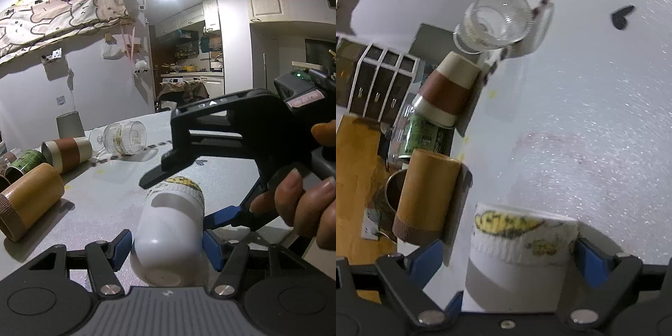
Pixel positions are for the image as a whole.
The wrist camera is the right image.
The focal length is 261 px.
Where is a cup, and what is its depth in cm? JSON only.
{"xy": [522, 250], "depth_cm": 12.8}
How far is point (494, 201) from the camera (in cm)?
26.2
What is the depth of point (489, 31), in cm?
25.9
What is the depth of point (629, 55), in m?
0.153
